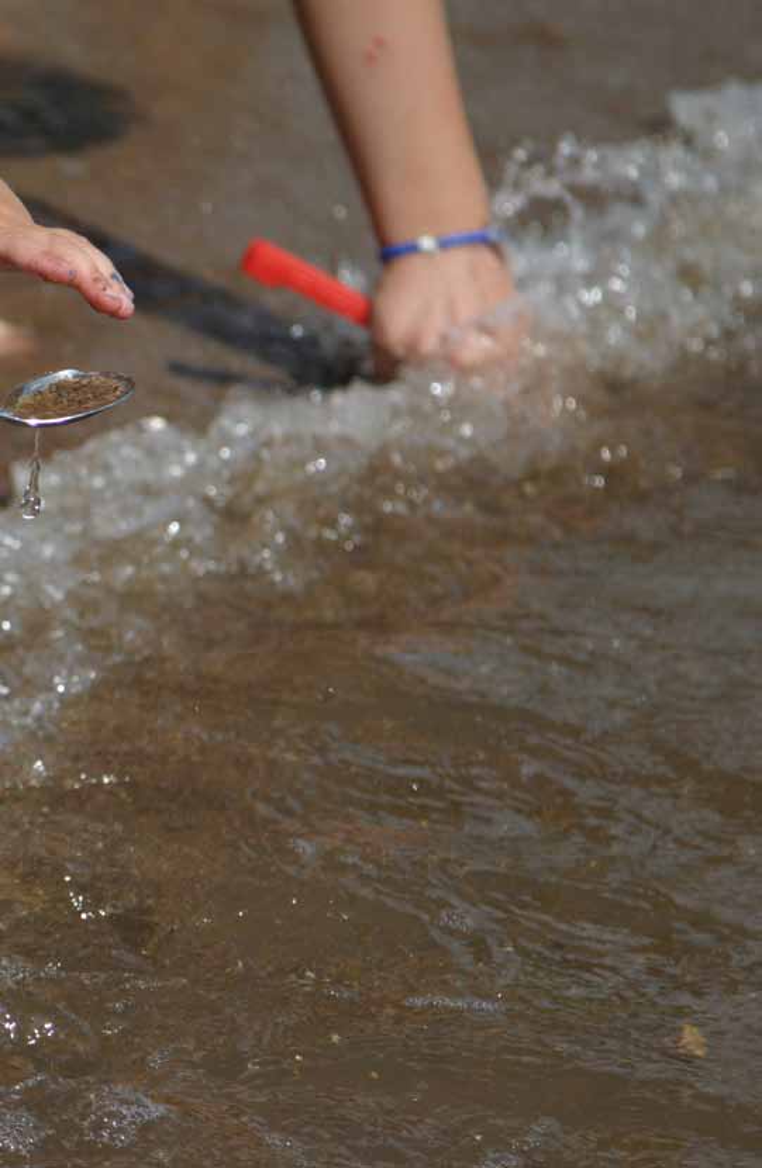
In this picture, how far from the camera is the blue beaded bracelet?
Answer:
About 1.25 m.
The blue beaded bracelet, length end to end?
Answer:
About 0.05 m.
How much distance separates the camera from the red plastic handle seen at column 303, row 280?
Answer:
About 1.24 m.
